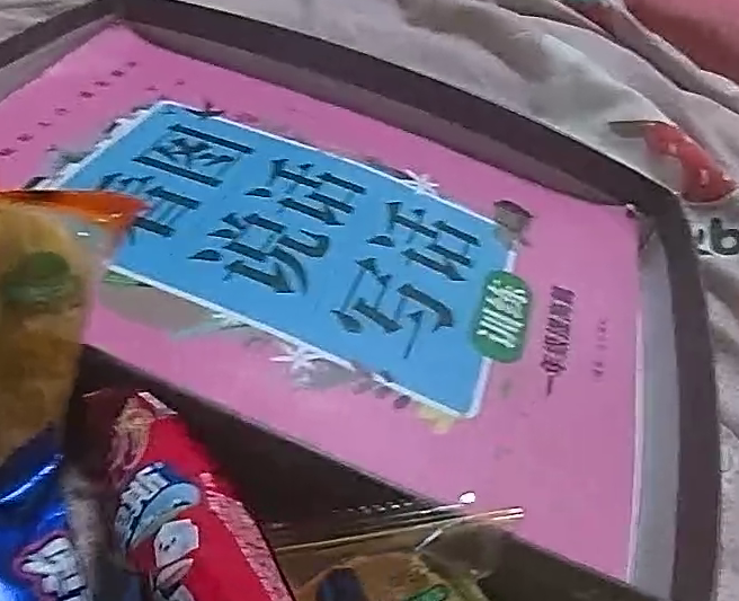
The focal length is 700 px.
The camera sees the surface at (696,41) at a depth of 62.8 centimetres.
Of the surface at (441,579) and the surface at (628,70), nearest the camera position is the surface at (441,579).
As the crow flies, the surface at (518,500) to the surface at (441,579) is 6.5 centimetres.
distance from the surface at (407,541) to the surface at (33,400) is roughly 8.1 centimetres
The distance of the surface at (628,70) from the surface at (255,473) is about 41.9 centimetres.
